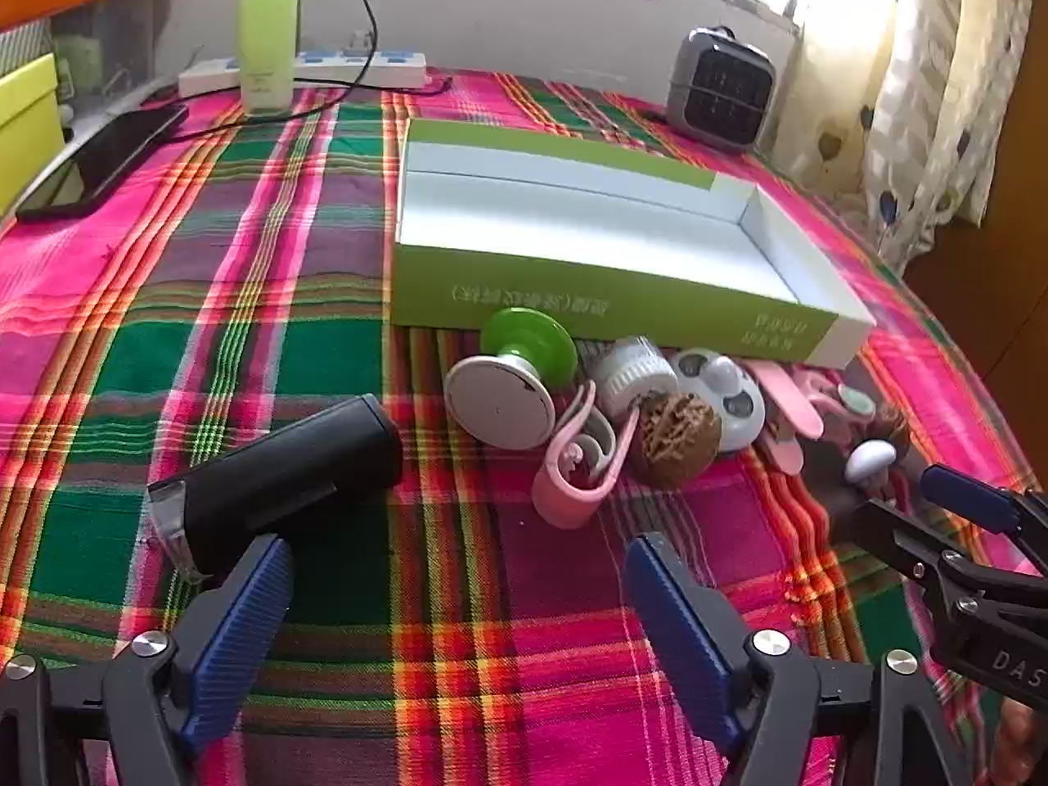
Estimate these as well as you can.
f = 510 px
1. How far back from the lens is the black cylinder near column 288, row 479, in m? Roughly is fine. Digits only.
0.12
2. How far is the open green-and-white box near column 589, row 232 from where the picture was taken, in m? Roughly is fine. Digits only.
0.26
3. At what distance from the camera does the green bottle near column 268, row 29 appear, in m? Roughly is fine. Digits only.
0.29
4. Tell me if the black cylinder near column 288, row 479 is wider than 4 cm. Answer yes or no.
no
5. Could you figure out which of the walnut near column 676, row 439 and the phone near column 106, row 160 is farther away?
phone
